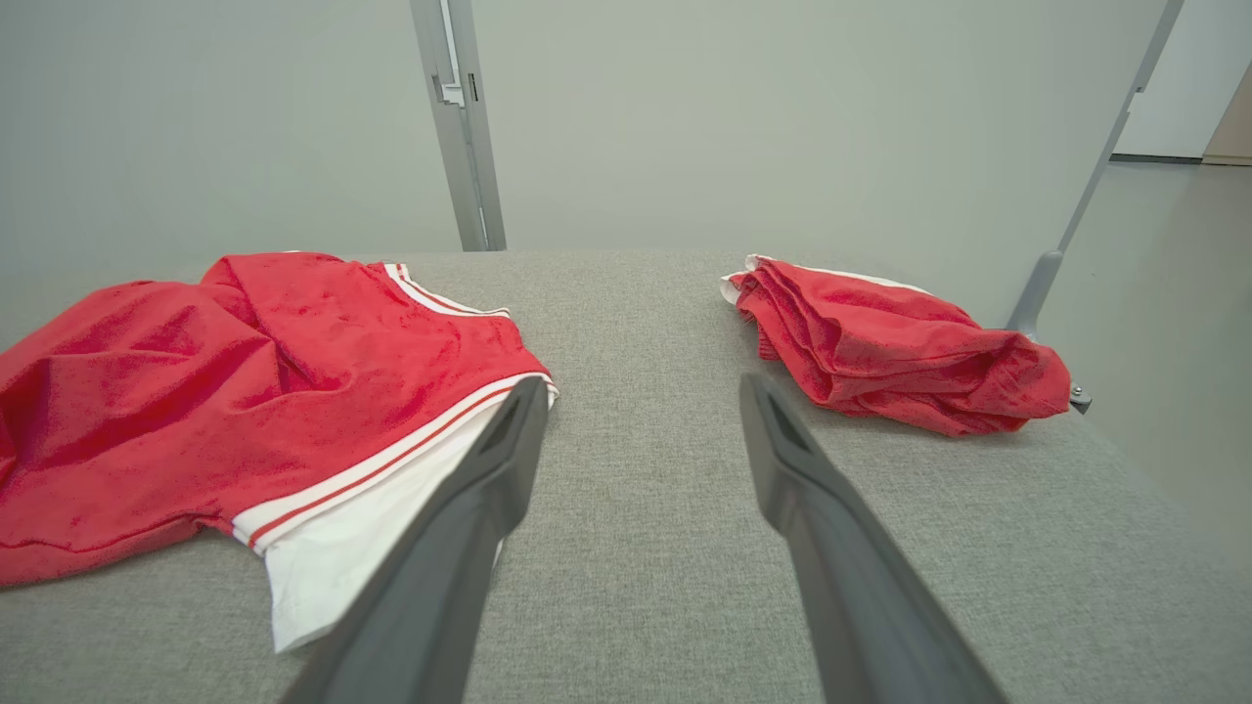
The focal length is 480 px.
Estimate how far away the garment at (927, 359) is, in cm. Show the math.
Physical size ≈ 16.1 cm
Opposite edges: (757, 324), (1068, 388)
Size in the image = √((1068 - 757)² + (388 - 324)²) = 318 px
Distance = focal length · physical size / size in the image = 480 · 16.1 / 318 = 24.3 cm
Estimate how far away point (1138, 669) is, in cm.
17.0
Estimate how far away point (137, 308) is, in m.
0.283
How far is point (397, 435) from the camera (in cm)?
24.4
